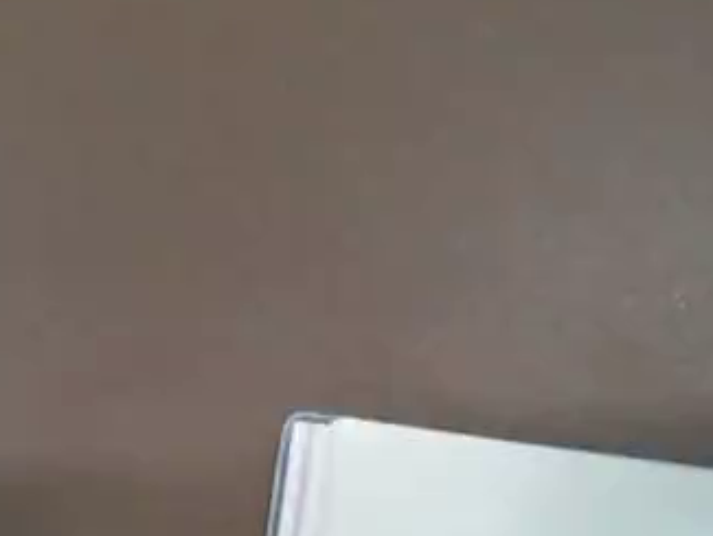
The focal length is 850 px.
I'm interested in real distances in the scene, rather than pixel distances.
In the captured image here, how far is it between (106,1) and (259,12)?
1.13 inches

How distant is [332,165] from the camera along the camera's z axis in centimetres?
15.9

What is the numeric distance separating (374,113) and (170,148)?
1.48 inches

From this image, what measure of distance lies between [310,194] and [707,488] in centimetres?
8.4

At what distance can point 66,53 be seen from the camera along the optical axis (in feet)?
0.519

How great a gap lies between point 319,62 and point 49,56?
5.0 centimetres

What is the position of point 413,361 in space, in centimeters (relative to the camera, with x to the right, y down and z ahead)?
(1.0, 1.7, 15.4)

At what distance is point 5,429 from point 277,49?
8.5cm

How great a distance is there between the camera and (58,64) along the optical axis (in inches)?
6.20

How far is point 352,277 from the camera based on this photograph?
0.510 feet

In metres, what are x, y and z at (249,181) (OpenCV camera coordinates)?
(-0.020, -0.016, 0.157)

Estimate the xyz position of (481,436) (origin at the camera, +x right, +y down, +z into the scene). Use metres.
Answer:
(0.022, 0.030, 0.153)

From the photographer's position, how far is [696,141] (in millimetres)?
165

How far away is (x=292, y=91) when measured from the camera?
161mm

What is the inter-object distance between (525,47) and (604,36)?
0.047ft

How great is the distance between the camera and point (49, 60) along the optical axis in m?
0.158

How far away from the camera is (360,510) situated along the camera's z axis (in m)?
0.144

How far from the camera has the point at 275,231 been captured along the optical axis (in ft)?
0.511
